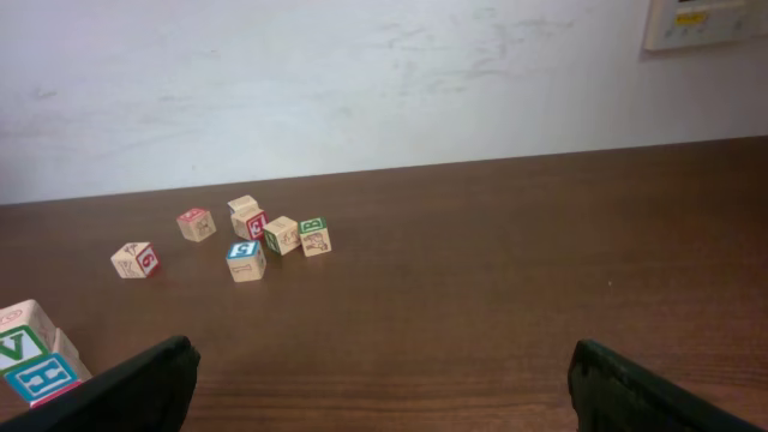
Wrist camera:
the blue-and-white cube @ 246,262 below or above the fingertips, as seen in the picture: Above.
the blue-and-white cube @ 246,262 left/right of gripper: Left.
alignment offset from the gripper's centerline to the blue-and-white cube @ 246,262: 13.9 cm to the left; 13.8 cm down.
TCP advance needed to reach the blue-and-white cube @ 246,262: 26.9 cm.
